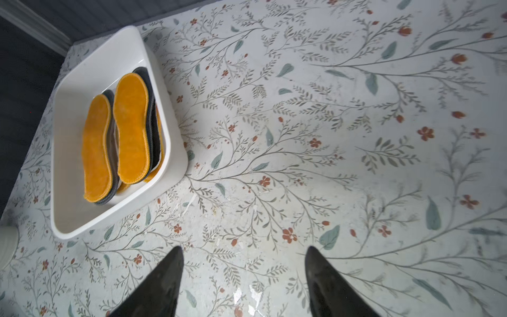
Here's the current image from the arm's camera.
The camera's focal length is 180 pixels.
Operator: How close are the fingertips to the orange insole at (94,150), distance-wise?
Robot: 39.2 centimetres.
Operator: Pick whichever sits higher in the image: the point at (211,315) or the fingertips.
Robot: The fingertips.
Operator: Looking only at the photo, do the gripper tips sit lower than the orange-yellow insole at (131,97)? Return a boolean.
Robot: True.
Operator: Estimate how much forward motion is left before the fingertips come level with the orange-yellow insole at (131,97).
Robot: 30.5 centimetres.
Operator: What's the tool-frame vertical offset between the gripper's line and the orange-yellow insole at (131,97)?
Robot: 2.6 centimetres up.
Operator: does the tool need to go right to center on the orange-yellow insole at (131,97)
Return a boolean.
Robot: False
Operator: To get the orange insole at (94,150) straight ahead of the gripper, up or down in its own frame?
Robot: Down.
